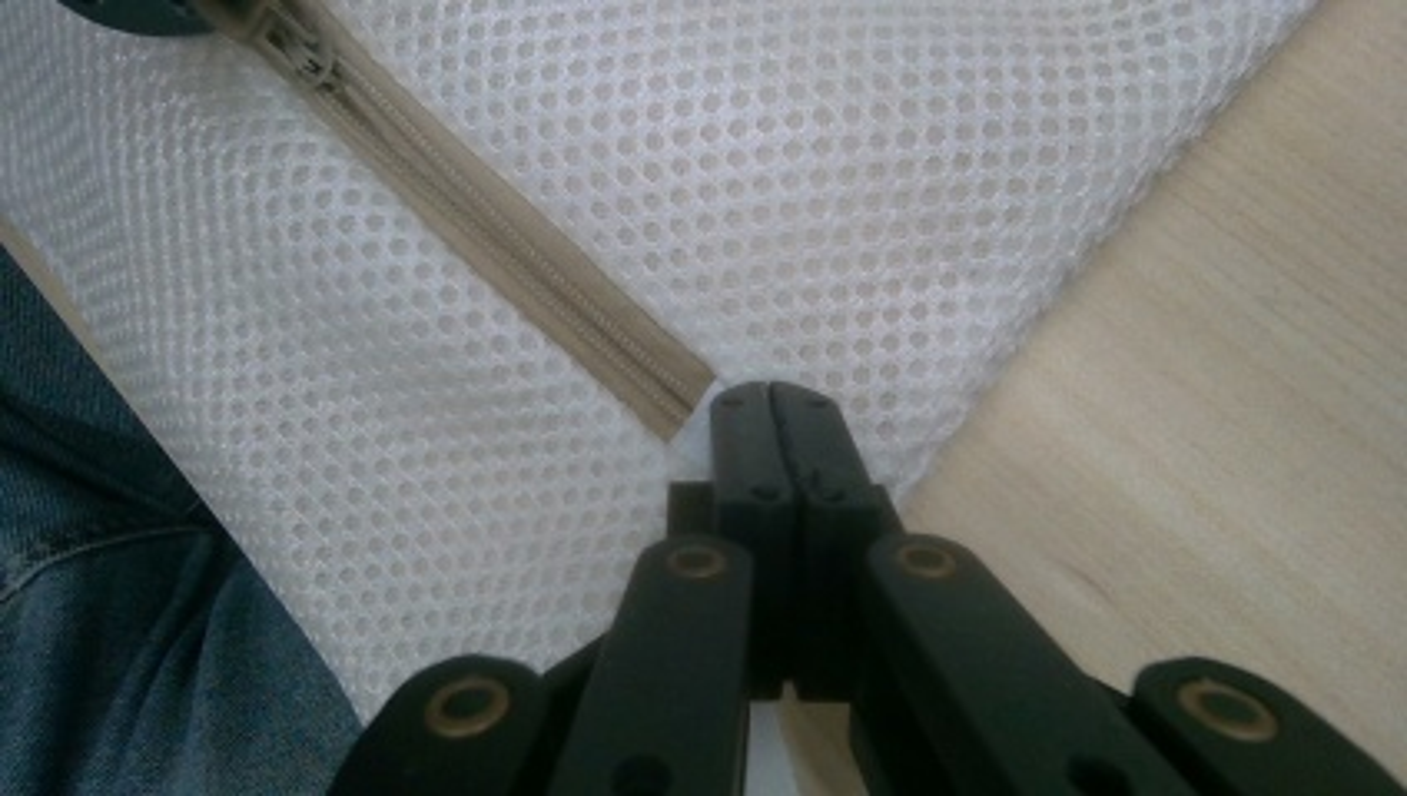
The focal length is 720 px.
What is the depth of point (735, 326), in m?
0.11
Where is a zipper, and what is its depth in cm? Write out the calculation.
Location: (489, 223)
Edges: (430, 223), (487, 163)
Apparent size = sqrt((487 - 430)^2 + (223 - 163)^2) = 83 px
Actual size ≈ 1.4 cm
Distance from the camera = focal length * actual size / apparent size = 720 * 1.4 / 83 = 12.1 cm
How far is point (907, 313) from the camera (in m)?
0.11
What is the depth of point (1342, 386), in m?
0.10
